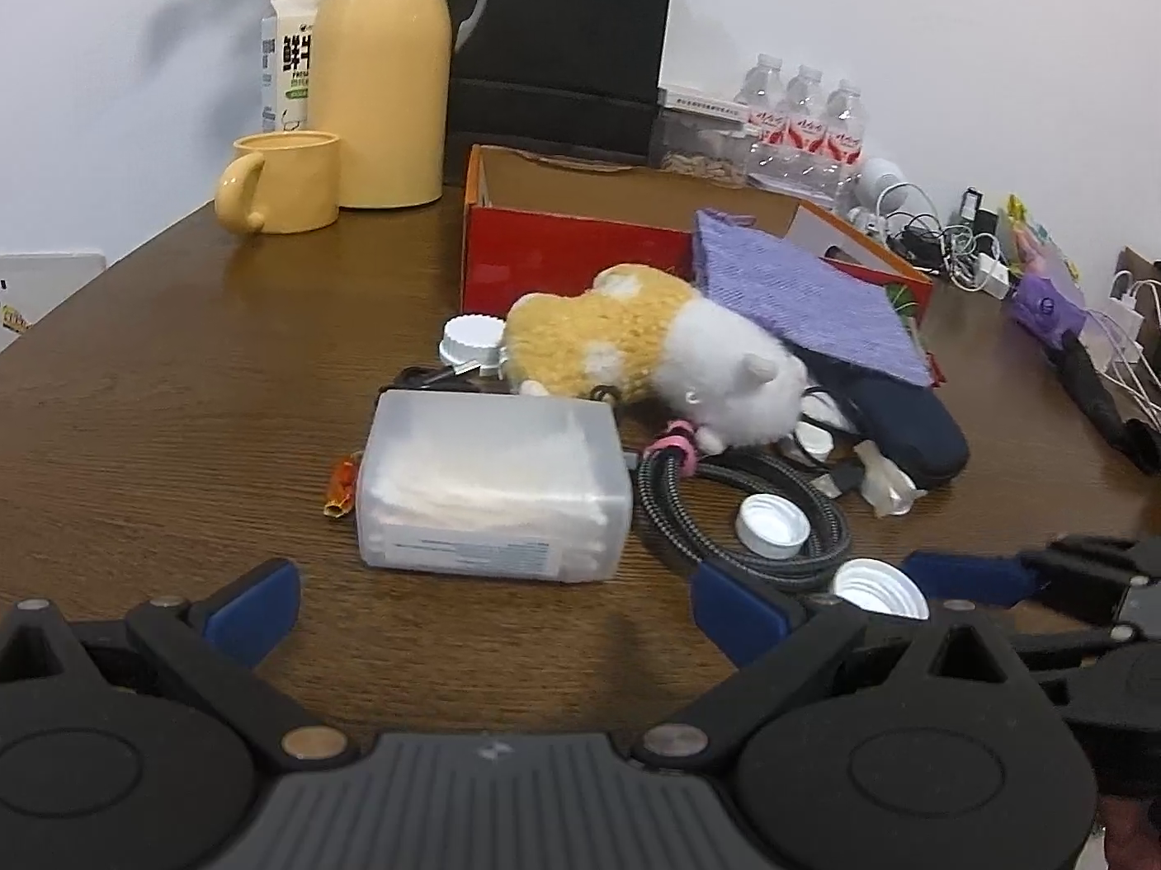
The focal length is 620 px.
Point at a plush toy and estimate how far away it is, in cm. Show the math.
Location: (640, 331)
Edges: (513, 306), (801, 399)
Size in pixels = √((801 − 513)² + (399 − 306)²) = 303 px
Physical size ≈ 13.0 cm
Depth = focal length × physical size ÷ size in pixels = 620 × 13.0 ÷ 303 = 26.6 cm
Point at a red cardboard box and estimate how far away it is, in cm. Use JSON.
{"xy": [544, 223], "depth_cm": 32.9}
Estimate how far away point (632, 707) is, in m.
0.163
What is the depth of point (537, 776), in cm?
5.4
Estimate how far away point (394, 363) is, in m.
0.317
